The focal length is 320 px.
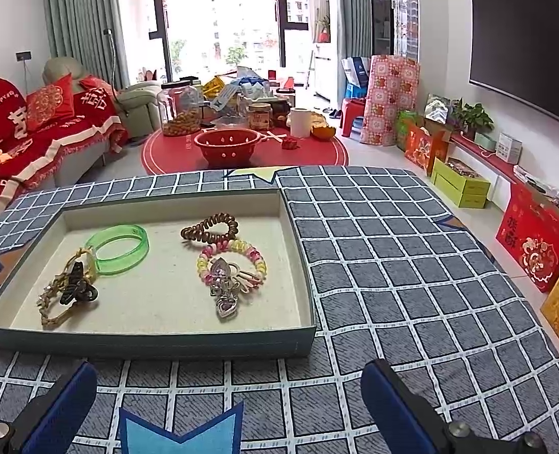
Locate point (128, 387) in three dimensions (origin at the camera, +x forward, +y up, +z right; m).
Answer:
(0.186, -0.114, -0.106)

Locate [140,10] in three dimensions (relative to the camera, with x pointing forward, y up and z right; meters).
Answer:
(3.254, 3.064, -1.681)

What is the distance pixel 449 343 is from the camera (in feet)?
0.76

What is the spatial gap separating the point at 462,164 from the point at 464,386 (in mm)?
2046

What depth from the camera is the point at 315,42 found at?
4.09 m

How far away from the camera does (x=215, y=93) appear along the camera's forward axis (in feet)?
4.79

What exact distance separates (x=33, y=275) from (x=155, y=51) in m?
4.75

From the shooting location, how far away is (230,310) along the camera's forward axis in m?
0.25

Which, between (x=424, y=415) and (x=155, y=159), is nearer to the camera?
(x=424, y=415)

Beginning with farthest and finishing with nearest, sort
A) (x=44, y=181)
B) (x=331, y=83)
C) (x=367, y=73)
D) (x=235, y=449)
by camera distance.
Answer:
(x=331, y=83), (x=367, y=73), (x=44, y=181), (x=235, y=449)

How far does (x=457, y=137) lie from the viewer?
1945 mm

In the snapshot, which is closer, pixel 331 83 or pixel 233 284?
pixel 233 284

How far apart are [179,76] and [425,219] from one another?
4734mm

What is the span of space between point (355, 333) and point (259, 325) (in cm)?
7.8

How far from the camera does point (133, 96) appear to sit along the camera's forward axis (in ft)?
7.06

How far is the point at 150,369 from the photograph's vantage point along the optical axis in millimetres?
200

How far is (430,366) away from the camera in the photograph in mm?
213

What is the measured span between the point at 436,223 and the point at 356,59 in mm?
2956

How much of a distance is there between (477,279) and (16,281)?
19.65 inches

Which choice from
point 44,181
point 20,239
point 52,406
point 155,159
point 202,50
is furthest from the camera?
point 202,50

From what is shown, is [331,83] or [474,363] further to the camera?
[331,83]

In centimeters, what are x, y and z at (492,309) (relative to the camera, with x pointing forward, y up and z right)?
(26.4, -7.3, 22.6)

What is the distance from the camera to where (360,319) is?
0.25m
